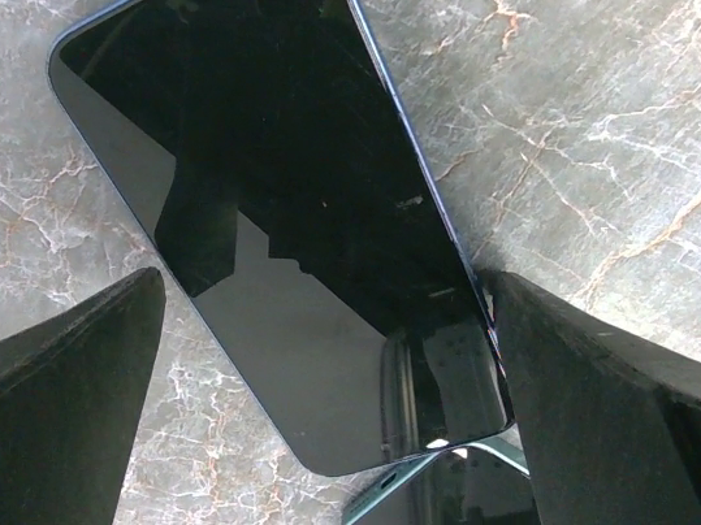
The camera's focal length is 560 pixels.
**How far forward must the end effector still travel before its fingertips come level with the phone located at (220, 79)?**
1.0 in

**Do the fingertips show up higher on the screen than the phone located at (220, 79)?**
no

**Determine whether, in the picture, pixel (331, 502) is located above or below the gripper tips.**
below

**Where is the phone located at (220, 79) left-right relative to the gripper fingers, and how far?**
left by 1.0 in

